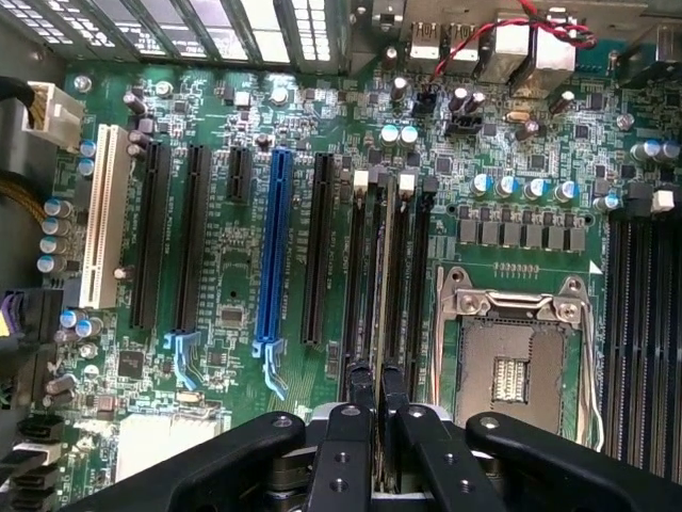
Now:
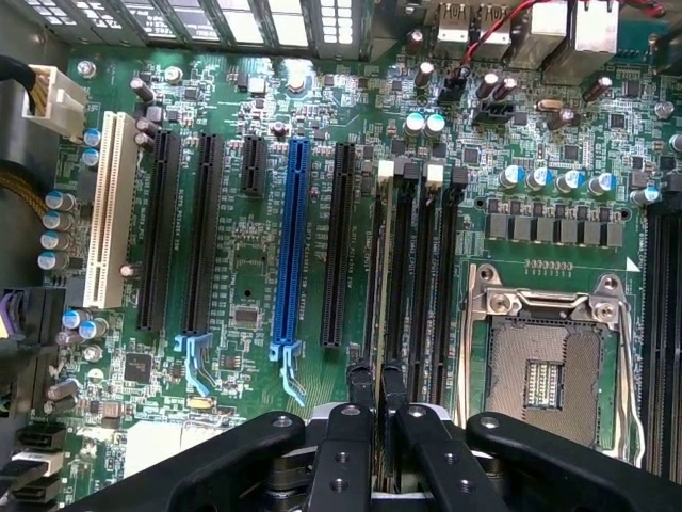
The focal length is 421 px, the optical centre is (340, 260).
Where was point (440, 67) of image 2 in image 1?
[415, 81]
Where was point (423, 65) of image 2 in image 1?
[397, 80]
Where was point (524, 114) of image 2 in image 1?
[494, 125]
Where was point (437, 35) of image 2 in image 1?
[410, 52]
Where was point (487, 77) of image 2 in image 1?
[457, 91]
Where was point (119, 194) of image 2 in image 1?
[113, 202]
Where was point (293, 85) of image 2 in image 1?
[276, 99]
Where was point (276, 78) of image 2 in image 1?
[260, 92]
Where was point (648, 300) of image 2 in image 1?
[609, 300]
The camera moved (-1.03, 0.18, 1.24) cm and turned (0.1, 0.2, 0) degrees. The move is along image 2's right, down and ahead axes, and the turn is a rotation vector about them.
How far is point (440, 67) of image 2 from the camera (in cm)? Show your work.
In image 1: (415, 81)
Lens distortion: small
With the camera's turn undone = (415, 81) rotated by (-0.1, -0.2, 0) degrees = (413, 82)
Parallax in x = 413 - 440 = -27 px
Pixels from centre = 413 - 340 = 73 px
Depth = (focal length * move right - pixels from centre * move ahead) / parallax = (421 * (-1.03) - 73 * 1.24) / (-27) = (-433.63 - 90.52) / (-27) = -524.15 / (-27) = 19.4 cm
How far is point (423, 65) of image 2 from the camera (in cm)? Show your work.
In image 1: (397, 80)
Lens distortion: small
With the camera's turn undone = (397, 80) rotated by (-0.1, -0.2, 0) degrees = (395, 81)
Parallax in x = 395 - 423 = -28 px
Pixels from centre = 395 - 340 = 55 px
Depth = (focal length * move right - pixels from centre * move ahead) / parallax = (421 * (-1.03) - 55 * 1.24) / (-28) = (-433.63 - 68.2) / (-28) = -501.83 / (-28) = 17.9 cm
